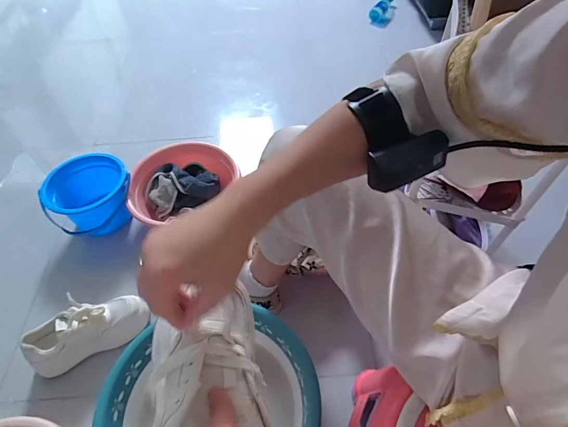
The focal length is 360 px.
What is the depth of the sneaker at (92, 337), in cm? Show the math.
Opposite edges: (22, 353), (140, 297)
Physical size across the view ≈ 27.8 cm
Size in the image = √((140 − 22)² + (353 − 297)²) = 131 px
Distance = focal length × physical size / size in the image = 360 × 27.8 / 131 = 76.4 cm
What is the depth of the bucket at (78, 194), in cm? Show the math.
Opposite edges: (38, 194), (127, 194)
Physical size across the view ≈ 23.9 cm
Size in the image = 127 − 38 = 89 px
Distance = focal length × physical size / size in the image = 360 × 23.9 / 89 = 96.7 cm
